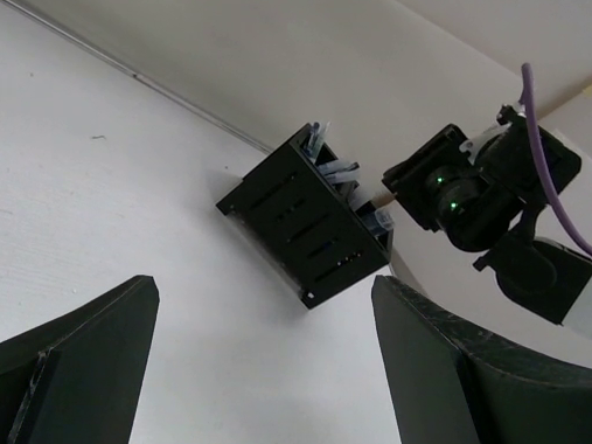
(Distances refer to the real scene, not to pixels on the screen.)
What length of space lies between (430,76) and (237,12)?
351 millimetres

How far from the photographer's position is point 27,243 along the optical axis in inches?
13.67

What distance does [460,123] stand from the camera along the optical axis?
35.53 inches

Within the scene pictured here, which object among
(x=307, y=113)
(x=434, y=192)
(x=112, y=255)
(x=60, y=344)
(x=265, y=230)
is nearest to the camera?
(x=60, y=344)

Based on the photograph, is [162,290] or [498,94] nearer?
[162,290]

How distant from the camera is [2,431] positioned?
0.065 m

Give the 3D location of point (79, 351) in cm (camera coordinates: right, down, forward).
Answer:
(-4.4, 2.6, 9.1)

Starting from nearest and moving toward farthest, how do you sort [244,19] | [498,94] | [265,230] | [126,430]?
1. [126,430]
2. [265,230]
3. [244,19]
4. [498,94]

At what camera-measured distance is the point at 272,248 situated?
22.75 inches

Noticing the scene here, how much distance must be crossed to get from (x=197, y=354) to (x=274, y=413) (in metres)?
0.103

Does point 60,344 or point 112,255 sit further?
point 112,255

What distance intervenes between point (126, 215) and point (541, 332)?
70.7 cm

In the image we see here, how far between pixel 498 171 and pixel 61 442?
38.9cm

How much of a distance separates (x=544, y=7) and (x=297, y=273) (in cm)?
57.0

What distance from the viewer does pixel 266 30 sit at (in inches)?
25.27

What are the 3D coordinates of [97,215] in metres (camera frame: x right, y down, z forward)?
(-0.185, -0.006, 0.418)

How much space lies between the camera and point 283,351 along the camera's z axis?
513 mm

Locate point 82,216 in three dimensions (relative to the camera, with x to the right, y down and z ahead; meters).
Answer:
(-0.193, -0.005, 0.404)

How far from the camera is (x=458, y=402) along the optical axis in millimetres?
80

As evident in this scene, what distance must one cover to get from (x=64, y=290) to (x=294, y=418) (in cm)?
26.2

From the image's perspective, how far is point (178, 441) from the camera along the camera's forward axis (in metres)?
0.351

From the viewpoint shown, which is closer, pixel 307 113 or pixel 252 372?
pixel 252 372

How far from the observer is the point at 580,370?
0.072m
